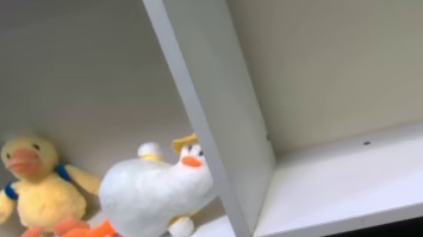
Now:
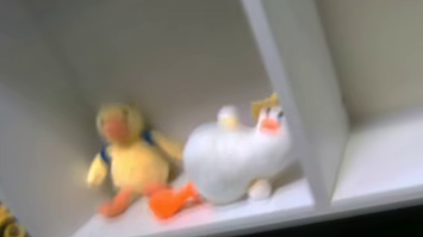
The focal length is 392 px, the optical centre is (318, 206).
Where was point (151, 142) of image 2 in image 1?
[66, 177]
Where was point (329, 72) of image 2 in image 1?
[253, 110]
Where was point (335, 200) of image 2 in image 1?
[257, 236]
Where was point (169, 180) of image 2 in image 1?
[85, 217]
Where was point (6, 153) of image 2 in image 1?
out of view
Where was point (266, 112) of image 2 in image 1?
[187, 149]
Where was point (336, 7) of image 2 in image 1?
[259, 49]
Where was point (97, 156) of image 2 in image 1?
[0, 193]
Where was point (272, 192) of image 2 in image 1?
[194, 229]
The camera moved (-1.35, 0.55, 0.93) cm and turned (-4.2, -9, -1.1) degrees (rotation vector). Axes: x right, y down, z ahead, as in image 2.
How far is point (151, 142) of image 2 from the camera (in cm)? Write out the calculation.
Same point in image 1: (66, 177)
Lens distortion: small
Without the rotation = (66, 177) rotated by (4.2, 9, 1.1) degrees = (145, 147)
Parallax in x = 145 − 151 = -6 px, too small to triangulate
Estimated depth ≈ 46.3 cm
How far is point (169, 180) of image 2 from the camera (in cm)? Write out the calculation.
Same point in image 1: (85, 217)
Lens distortion: small
Without the rotation = (85, 217) rotated by (4.2, 9, 1.1) degrees = (162, 185)
Parallax in x = 162 − 169 = -7 px, too small to triangulate
Estimated depth ≈ 48.0 cm
